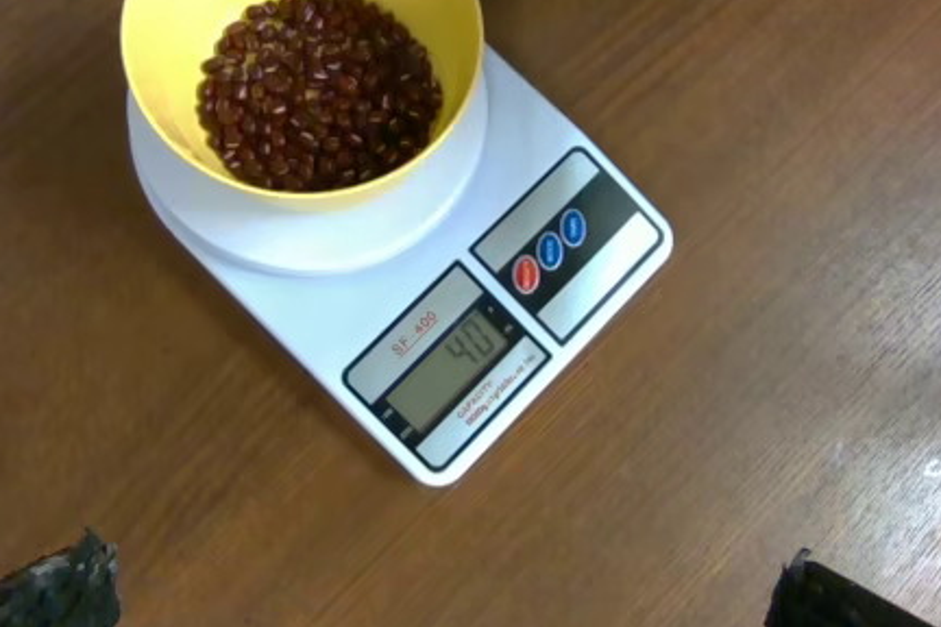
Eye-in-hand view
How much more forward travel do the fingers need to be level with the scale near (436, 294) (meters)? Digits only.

0.196

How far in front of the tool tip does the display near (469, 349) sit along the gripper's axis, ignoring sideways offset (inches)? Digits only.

7.4

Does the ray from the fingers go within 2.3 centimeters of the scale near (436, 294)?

Nope

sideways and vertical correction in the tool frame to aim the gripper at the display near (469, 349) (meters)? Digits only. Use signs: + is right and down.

[0.006, 0.057]

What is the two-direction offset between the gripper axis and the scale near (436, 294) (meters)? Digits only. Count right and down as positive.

[-0.007, 0.036]

